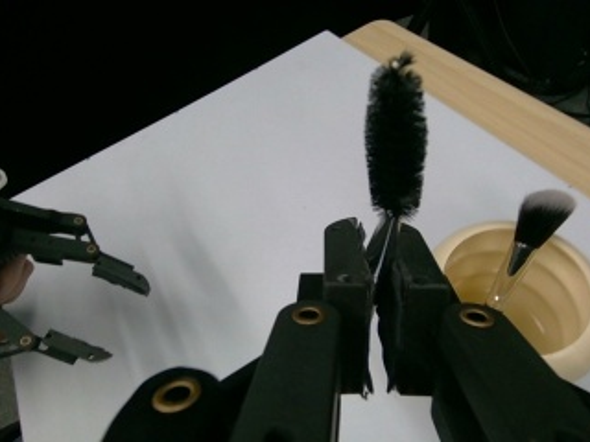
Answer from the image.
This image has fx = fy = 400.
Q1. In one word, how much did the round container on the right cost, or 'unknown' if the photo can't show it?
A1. Unknown

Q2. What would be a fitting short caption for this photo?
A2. Robot gripper holding a black brush

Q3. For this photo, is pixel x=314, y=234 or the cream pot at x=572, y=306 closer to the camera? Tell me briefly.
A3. The cream pot at x=572, y=306 is closer to the camera.

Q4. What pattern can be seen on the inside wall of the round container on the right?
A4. Curved, ring-like ridges

